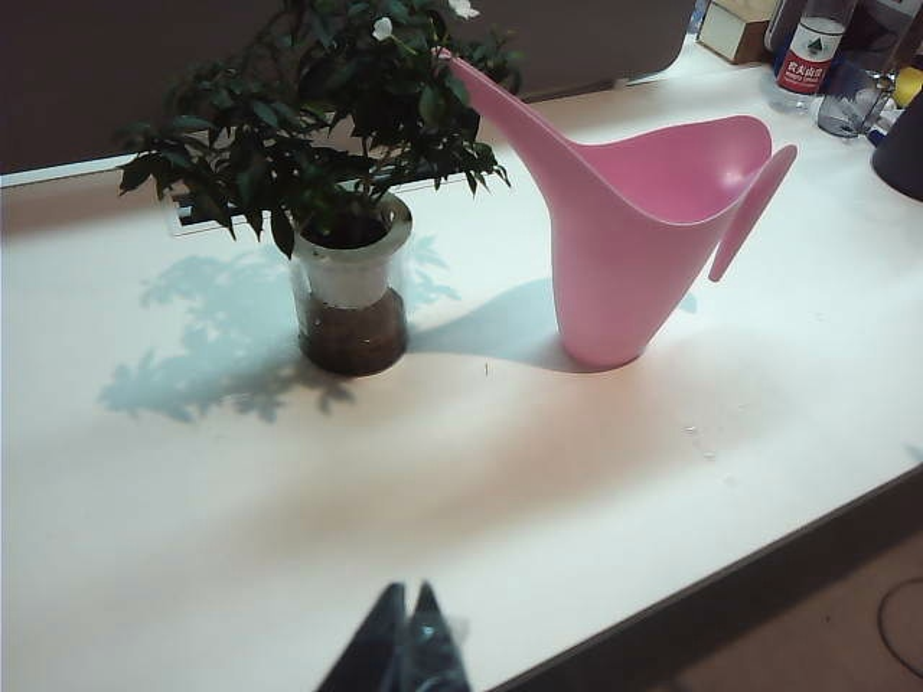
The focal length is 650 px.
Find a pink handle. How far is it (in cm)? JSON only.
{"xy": [754, 202], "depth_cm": 57.1}
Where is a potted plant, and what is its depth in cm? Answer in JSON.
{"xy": [332, 65], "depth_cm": 42.5}
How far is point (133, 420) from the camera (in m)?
0.55
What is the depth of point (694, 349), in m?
0.66
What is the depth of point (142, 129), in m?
0.38
